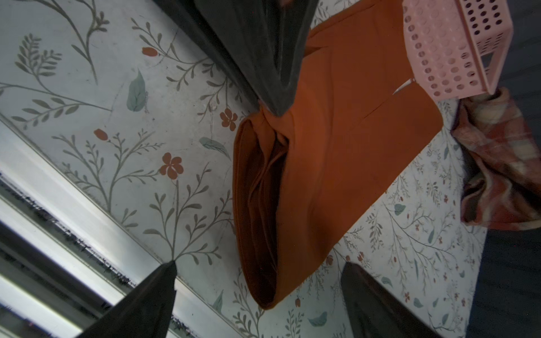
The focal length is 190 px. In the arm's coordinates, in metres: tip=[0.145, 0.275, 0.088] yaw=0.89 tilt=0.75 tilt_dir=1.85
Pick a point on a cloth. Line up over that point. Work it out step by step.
Cloth: at (352, 154)
Where the gripper would land: (220, 239)
Gap right in the image ≈ 0.173 m
Gap up in the image ≈ 0.088 m
Image right, in the arm's axes = (cos(yaw), sin(yaw)) = (cos(0.89), sin(0.89)) = (0.629, 0.777)
Image up, in the arm's axes = (-sin(yaw), cos(yaw)) = (-0.777, 0.629)
Move = gap right × image right + gap up × image up = 0.173 × (0.629, 0.777) + 0.088 × (-0.777, 0.629) = (0.040, 0.190) m
New position = tip + move = (0.145, 0.275) + (0.040, 0.190) = (0.185, 0.465) m
Length of the move = √(0.040² + 0.190²) = 0.194 m
Lined up already (within 0.02 m)? 0.194 ≥ 0.02, so no
